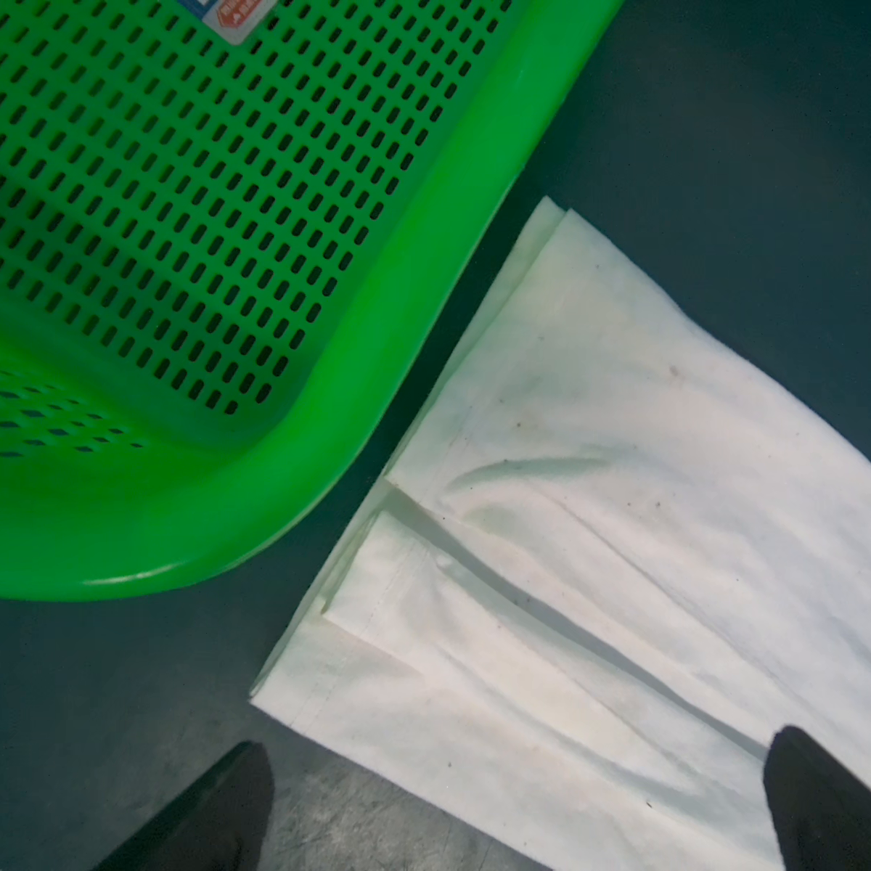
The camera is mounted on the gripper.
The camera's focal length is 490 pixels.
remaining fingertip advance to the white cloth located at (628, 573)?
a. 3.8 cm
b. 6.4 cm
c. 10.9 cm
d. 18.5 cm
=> c
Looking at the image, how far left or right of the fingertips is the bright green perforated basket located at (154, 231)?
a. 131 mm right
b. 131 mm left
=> b
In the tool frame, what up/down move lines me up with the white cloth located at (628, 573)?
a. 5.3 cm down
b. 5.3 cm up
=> a
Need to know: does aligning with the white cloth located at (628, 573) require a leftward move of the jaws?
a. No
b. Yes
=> a
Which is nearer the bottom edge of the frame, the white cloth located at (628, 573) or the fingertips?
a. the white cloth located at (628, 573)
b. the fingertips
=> b
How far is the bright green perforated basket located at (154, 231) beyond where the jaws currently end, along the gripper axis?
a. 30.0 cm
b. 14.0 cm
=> b
